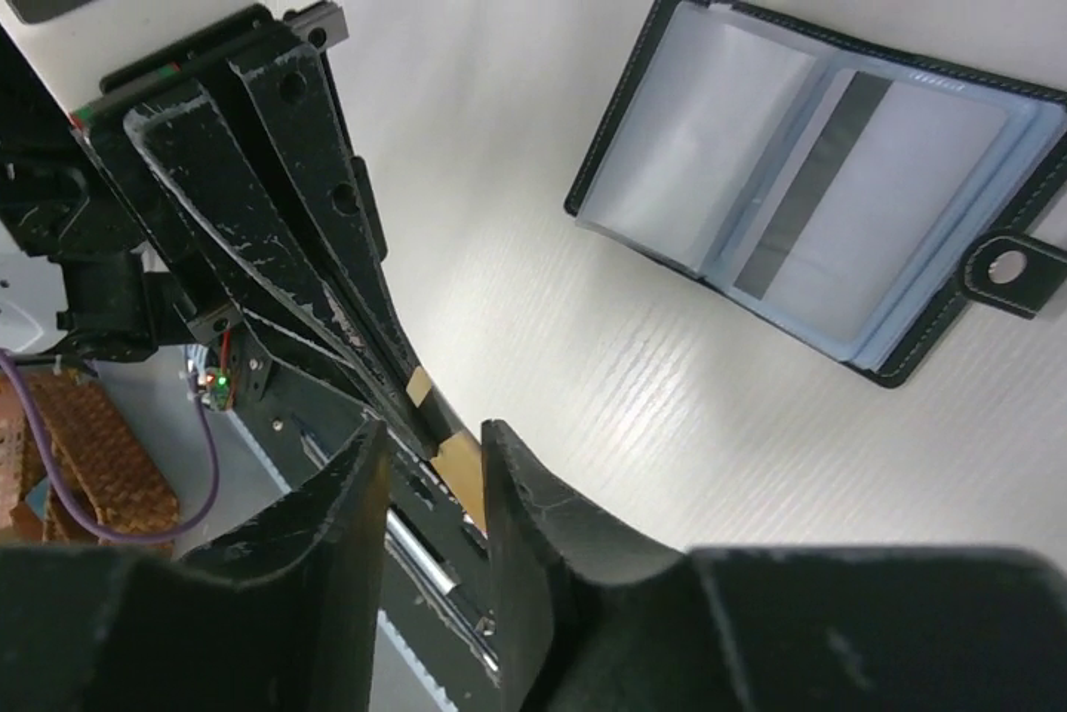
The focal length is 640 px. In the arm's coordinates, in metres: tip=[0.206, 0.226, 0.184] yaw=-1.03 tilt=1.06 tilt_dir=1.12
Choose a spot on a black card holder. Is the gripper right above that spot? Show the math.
Black card holder: pixel (1012, 270)
Going straight down, the gripper lands at: (719, 377)
Error right in the image ~ 0.095 m
Error up in the image ~ 0.040 m
Image right, in the arm's axes = (cos(yaw), sin(yaw)) = (cos(-1.03), sin(-1.03)) = (0.515, -0.857)
Image up, in the arm's axes = (-sin(yaw), cos(yaw)) = (0.857, 0.515)
Move = error right * image right + error up * image up = 0.095 * (0.515, -0.857) + 0.040 * (0.857, 0.515) = (0.083, -0.061) m
New position = tip + move = (0.206, 0.226) + (0.083, -0.061) = (0.289, 0.165) m
Distance to move = sqrt(0.083**2 + (-0.061)**2) = 0.103 m
Lined up (within 0.02 m)? 0.103 >= 0.02, so no
